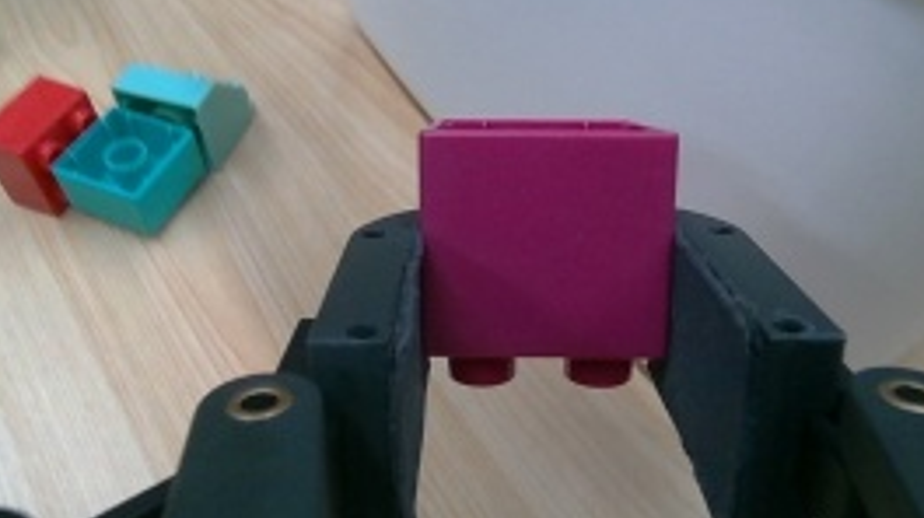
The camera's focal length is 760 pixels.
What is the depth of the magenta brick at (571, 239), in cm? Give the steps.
True span ≈ 3.1 cm
Edges: (425, 239), (673, 239)
Span in the image = 673 - 425 = 248 px
Distance from the camera = focal length · true span / span in the image = 760 · 3.1 / 248 = 9.5 cm
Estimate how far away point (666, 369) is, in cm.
9.7
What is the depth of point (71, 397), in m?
0.21
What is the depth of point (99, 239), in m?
0.25
